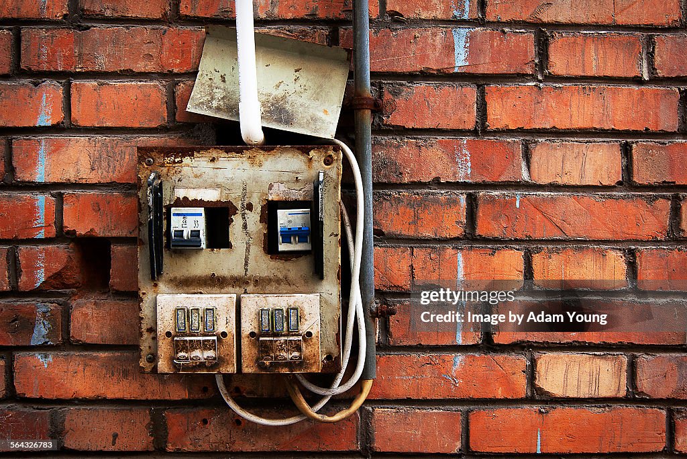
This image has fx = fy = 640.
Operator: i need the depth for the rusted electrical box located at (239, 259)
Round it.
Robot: 68 cm
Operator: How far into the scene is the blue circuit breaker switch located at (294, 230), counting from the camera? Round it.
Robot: 67 cm
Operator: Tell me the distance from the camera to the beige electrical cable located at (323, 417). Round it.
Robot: 72 cm
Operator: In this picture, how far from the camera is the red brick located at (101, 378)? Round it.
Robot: 75 cm
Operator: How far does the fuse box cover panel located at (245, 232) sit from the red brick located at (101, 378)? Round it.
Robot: 26 cm
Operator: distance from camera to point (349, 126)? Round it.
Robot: 76 cm
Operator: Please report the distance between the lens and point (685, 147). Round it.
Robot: 76 cm
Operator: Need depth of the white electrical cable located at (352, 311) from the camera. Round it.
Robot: 70 cm
